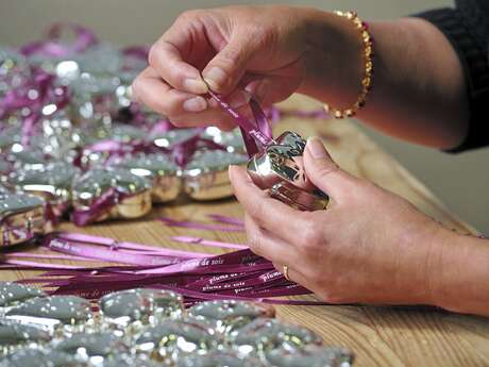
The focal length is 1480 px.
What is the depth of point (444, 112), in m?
1.002
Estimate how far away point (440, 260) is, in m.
0.721
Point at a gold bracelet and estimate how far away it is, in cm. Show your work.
Position in the image: (367, 67)
Endpoints: (352, 116), (355, 12)
Span in pixels = sqrt((355 - 352)**2 + (116 - 12)**2) = 104 px
Physical span ~ 6.6 cm
Depth = focal length * physical span / span in pixels = 1480 * 6.6 / 104 = 93.9 cm
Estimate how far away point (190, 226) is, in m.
0.888
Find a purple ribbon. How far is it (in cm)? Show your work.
Position in the image: (248, 127)
Endpoints: (211, 90), (267, 145)
Span in pixels = sqrt((267 - 211)**2 + (145 - 90)**2) = 78 px
Physical span ~ 4.3 cm
Depth = focal length * physical span / span in pixels = 1480 * 4.3 / 78 = 81.6 cm
